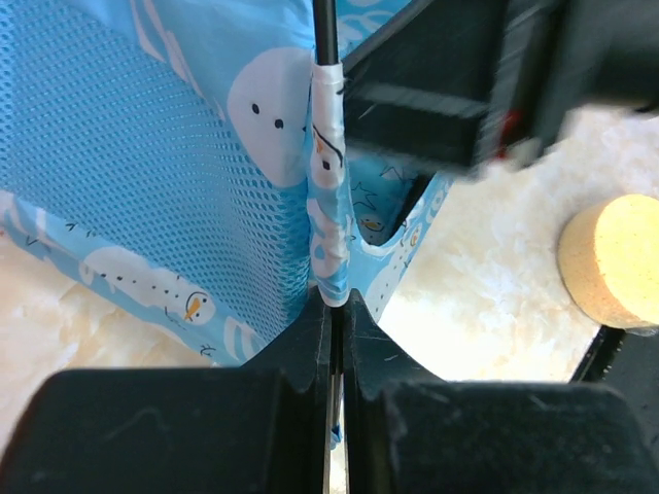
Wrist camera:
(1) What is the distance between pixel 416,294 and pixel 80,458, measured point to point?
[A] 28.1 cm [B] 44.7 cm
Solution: [A] 28.1 cm
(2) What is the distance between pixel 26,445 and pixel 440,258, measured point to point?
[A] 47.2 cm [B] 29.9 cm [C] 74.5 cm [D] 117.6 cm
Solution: [B] 29.9 cm
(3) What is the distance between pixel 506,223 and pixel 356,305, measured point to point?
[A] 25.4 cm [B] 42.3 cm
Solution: [A] 25.4 cm
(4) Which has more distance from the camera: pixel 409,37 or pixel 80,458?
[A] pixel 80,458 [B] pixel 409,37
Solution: [B] pixel 409,37
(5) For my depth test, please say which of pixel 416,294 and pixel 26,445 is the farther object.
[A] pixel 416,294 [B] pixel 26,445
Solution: [A] pixel 416,294
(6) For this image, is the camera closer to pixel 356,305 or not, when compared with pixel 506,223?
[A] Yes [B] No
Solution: [A] Yes
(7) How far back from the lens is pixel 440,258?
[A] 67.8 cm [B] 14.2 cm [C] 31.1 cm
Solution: [C] 31.1 cm
